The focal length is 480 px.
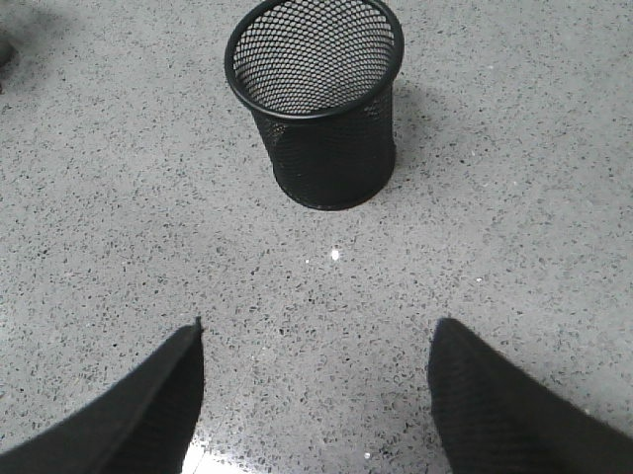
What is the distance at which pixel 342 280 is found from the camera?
286 millimetres

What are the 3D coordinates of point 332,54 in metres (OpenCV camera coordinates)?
(0.008, -0.105, 0.296)

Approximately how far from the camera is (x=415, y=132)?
0.327 meters

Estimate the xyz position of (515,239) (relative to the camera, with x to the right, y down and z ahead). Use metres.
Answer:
(0.114, 0.007, 0.284)

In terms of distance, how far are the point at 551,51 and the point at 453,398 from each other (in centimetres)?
31.9

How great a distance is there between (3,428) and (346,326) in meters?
0.201

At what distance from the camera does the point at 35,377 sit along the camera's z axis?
28.5 cm

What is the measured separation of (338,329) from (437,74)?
0.196m

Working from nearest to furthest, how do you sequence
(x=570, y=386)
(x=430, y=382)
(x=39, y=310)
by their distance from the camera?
(x=430, y=382)
(x=570, y=386)
(x=39, y=310)

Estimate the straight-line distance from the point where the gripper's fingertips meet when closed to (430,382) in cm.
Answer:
2.6

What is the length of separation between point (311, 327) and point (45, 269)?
18.0cm

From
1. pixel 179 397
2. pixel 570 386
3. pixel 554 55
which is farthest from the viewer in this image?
pixel 554 55

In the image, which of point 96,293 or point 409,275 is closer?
point 409,275

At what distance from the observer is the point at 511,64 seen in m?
0.341

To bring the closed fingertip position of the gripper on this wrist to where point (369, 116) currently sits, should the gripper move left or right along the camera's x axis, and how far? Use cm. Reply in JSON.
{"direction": "right", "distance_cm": 2.4}

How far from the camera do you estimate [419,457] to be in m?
0.241

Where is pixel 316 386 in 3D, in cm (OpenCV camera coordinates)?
(-0.2, 8.6, 26.1)

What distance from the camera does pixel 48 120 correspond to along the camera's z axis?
1.233 feet

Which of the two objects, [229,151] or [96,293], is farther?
[229,151]

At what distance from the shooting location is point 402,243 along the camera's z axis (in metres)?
0.293

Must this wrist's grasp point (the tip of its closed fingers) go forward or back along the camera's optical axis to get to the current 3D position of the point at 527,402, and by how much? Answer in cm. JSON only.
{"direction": "back", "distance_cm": 4.0}

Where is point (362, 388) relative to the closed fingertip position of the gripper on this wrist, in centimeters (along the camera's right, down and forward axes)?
(2.2, 5.4, 14.1)

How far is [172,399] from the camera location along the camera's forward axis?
89mm

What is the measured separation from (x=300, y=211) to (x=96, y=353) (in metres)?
0.147

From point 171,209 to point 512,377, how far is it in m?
0.276

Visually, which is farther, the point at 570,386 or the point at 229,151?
the point at 229,151

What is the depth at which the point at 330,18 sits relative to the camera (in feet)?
0.884
